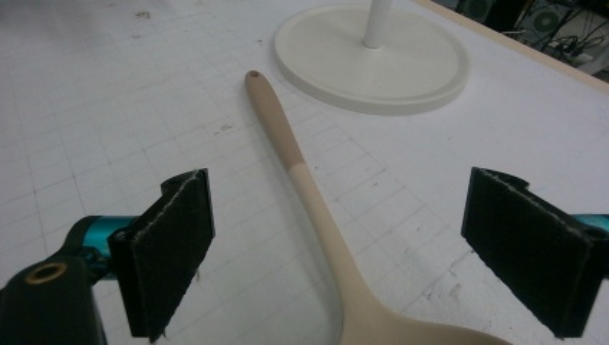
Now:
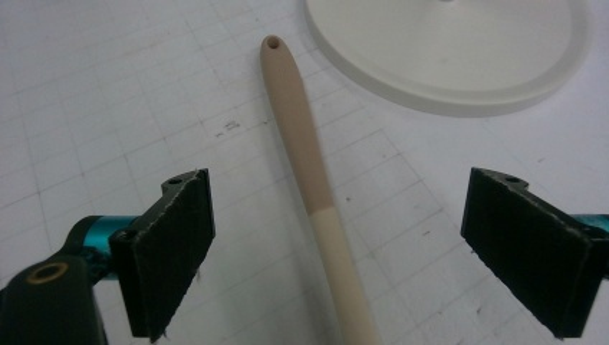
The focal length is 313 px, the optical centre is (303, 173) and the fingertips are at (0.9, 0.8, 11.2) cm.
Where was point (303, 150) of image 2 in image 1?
[281, 134]
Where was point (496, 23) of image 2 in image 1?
[409, 57]
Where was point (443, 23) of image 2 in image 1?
[373, 60]
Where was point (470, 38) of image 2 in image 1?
[393, 67]
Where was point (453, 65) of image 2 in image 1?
[382, 83]
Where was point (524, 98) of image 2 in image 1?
[441, 97]
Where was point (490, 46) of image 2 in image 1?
[407, 70]
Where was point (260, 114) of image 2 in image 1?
[247, 120]
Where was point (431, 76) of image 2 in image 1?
[368, 90]
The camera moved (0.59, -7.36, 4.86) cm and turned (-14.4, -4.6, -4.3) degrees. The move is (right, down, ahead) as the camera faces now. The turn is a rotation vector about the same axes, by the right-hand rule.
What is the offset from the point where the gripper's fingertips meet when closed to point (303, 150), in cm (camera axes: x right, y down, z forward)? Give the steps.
Match in image 1: (281, 134)
Lens distortion: small
Corrected for the turn = (281, 134) rotated by (14.4, 4.6, 4.3) degrees = (312, 49)
Disparity in y = 49 - 150 = -101 px
Pixels from centre = 49 - 173 = -124 px
Depth = (focal length × move down - pixels from centre × move ahead) / disparity = (313 × (-7.36) - (-124) × 4.86) / (-101) = (-2303.68 - (-602.64)) / (-101) = -1701.04 / (-101) = 16.8 cm
Right of the camera = (x - centre x) × depth / focal length = (303 - 303) × 16.8 / 313 = 0.0 cm
Down from the camera = (y - centre y) × depth / focal length = (150 - 173) × 16.8 / 313 = -1.2 cm
From the fingertips = (right, down, depth) - fingertips = (0.0, -1.2, 16.8) - (0.9, 0.8, 11.2) = (-0.9, -2.0, 5.6) cm
Between the fingers? no
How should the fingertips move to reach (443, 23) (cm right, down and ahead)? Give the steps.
Match in image 1: (373, 60)
Lens distortion: small
Corrected for the turn = (373, 60) rotated by (14.4, 4.6, 4.3) degrees = (425, -37)
Disparity in y = -37 - 23 = -60 px
Pixels from centre = -37 - 173 = -210 px
Depth = (focal length × move down - pixels from centre × move ahead) / disparity = (313 × (-7.36) - (-210) × 4.86) / (-60) = (-2303.68 - (-1020.6)) / (-60) = -1283.08 / (-60) = 21.4 cm
Right of the camera = (x - centre x) × depth / focal length = (443 - 303) × 21.4 / 313 = 9.6 cm
Down from the camera = (y - centre y) × depth / focal length = (23 - 173) × 21.4 / 313 = -10.3 cm
From the fingertips = (right, down, depth) - fingertips = (9.6, -10.3, 21.4) - (0.9, 0.8, 11.2) = (8.7, -11.1, 10.2) cm
Between the fingers? no
